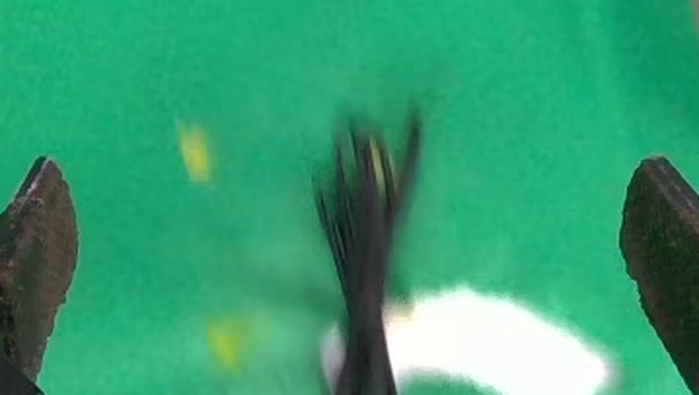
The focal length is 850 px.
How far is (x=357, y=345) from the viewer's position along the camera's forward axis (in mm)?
324

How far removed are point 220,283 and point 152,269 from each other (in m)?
0.026

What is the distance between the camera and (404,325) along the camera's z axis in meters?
0.332

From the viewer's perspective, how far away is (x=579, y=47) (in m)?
0.390

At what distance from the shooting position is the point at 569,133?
1.227 ft

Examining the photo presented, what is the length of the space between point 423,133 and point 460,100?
2.4 centimetres

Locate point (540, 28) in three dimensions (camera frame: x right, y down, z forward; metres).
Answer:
(0.086, -0.078, 0.390)

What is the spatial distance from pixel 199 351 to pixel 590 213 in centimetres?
17.1

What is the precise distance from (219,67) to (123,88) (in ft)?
0.133

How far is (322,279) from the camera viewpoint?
0.331 m

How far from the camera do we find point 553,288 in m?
0.350

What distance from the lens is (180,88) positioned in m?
0.344

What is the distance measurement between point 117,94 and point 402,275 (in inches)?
5.32

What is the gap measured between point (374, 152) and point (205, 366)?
0.109 metres

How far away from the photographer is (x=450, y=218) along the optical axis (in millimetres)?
350

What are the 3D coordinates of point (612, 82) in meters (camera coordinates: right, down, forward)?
(0.117, -0.052, 0.387)

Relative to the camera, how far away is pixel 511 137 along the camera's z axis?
368 millimetres

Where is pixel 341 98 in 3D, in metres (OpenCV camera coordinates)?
(-0.004, -0.042, 0.357)
